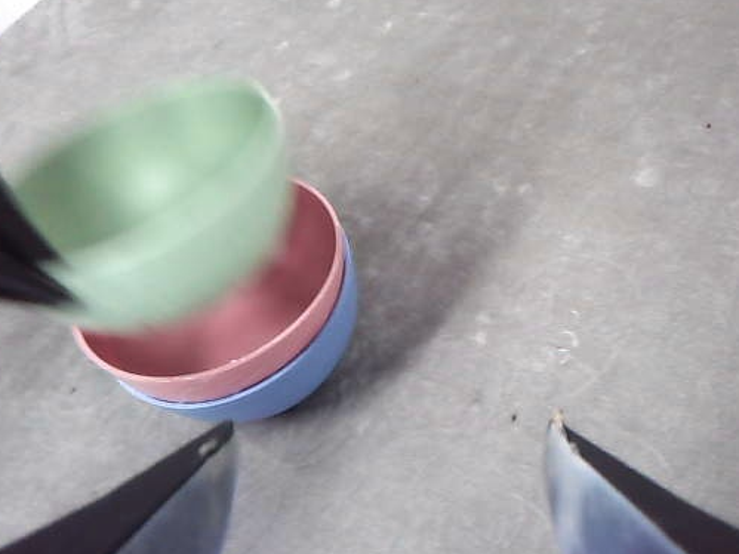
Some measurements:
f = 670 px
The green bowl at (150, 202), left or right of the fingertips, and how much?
136mm left
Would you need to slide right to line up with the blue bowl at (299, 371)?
no
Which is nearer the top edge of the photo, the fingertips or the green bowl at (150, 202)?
the green bowl at (150, 202)
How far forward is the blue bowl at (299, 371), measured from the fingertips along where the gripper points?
187mm
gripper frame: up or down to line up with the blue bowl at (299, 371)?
down
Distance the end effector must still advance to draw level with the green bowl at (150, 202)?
259mm
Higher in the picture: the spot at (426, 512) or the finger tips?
the finger tips
